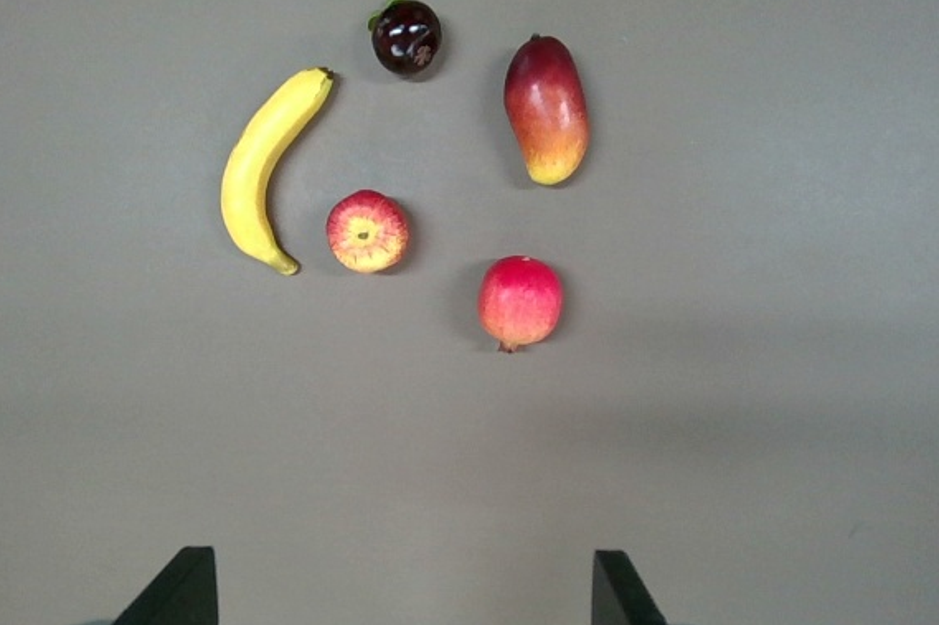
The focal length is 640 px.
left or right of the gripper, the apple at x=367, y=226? With the gripper as reference, the apple at x=367, y=226 sits to the left.
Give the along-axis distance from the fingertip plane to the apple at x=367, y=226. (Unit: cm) Ignoring sideways offset, the apple at x=367, y=226 is ahead of the fingertips along the approach axis by 40.3cm.
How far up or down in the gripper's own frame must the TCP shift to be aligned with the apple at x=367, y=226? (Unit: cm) The TCP, moving up or down in the gripper's own frame to center on the apple at x=367, y=226, needs to go 12.7cm up.
